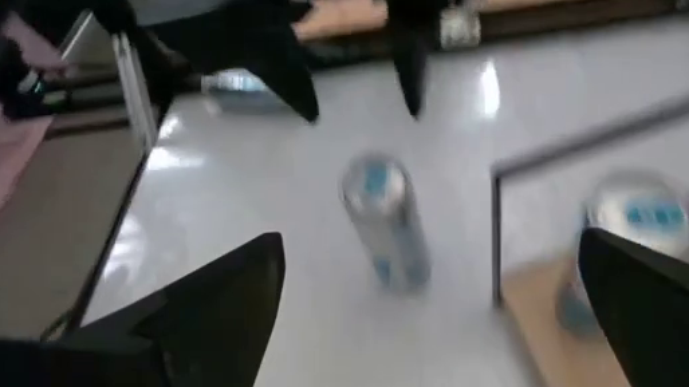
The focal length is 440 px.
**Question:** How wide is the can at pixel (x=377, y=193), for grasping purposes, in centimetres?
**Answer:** 5 centimetres

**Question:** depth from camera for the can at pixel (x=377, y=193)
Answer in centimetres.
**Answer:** 30 centimetres

